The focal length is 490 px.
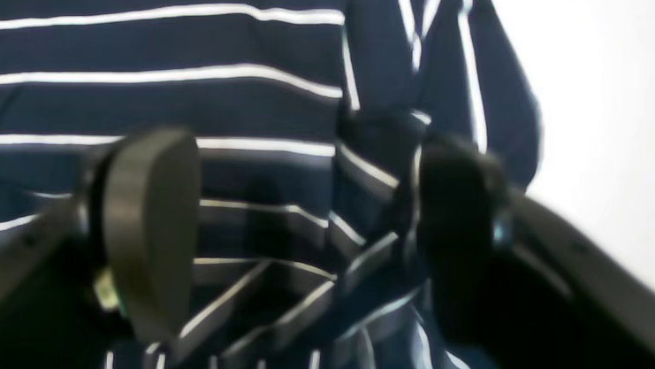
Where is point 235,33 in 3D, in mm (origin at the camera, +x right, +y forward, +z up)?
(-34, 178, 55)

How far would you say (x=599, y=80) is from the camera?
8.21 inches

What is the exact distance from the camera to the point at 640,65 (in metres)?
0.207

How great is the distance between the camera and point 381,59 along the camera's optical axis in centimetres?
17.4

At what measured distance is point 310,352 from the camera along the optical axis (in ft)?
0.620

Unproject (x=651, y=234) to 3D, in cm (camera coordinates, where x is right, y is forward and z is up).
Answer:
(14.1, 21.8, -2.2)

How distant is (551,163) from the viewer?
21.4 centimetres

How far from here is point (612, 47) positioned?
0.206 metres

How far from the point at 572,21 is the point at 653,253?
107mm

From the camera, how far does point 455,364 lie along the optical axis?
7.96 inches

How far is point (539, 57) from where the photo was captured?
20.7 centimetres

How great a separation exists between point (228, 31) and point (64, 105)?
70 mm

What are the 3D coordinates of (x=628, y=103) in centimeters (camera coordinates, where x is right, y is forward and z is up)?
(12.5, 20.9, 3.4)

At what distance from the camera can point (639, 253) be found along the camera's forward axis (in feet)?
0.719
